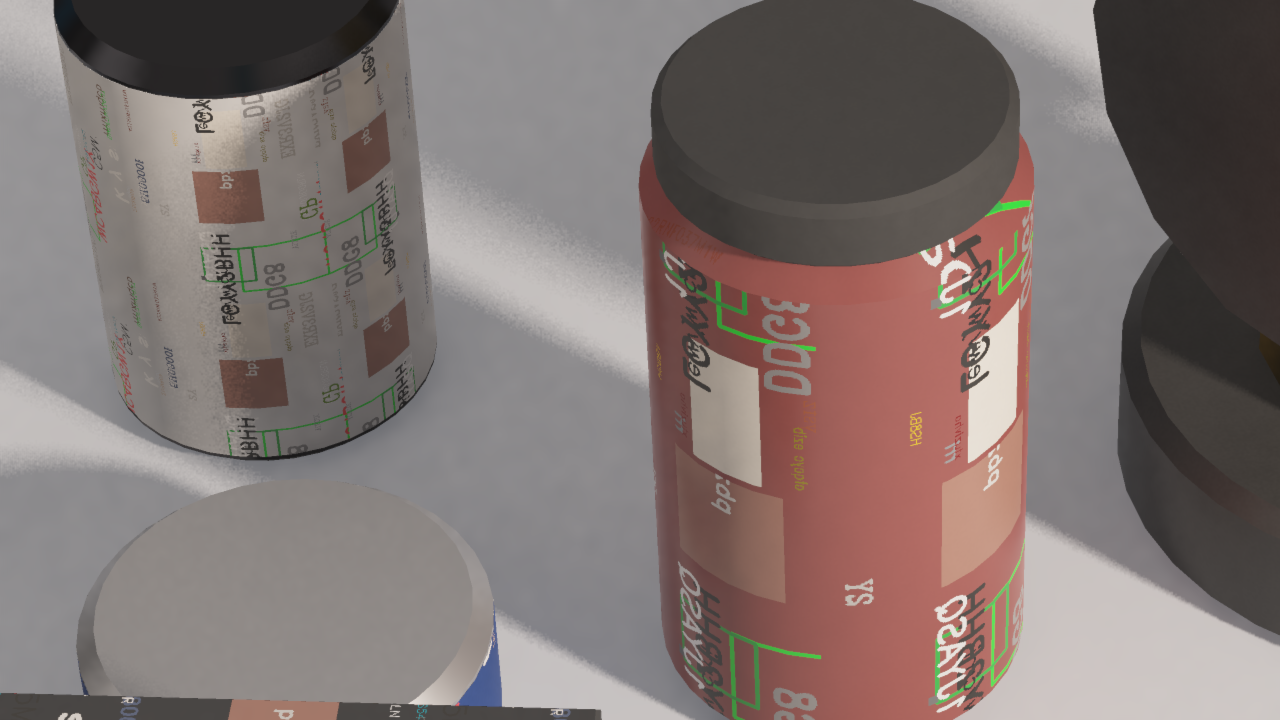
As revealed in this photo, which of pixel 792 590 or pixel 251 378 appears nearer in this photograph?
pixel 792 590

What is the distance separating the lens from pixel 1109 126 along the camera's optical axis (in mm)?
1013

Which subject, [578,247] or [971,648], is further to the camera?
[578,247]

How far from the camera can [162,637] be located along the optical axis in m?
0.846

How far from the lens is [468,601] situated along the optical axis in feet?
2.788

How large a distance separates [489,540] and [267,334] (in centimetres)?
6.6

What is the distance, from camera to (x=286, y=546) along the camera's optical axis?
34.02 inches

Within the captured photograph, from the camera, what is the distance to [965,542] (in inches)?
32.61

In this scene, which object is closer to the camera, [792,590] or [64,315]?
[792,590]

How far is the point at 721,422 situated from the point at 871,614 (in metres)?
0.054

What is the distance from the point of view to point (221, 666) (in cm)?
83.9

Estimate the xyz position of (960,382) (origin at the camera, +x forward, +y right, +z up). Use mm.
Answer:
(799, 61, -4)

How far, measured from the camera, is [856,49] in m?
0.802

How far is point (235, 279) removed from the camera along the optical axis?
0.895m

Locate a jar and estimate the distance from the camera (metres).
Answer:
(839, 360), 0.786 metres

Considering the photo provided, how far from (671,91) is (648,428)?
159mm

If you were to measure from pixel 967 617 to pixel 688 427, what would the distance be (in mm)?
73

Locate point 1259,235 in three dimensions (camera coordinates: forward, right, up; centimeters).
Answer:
(83.6, 12.3, 2.5)
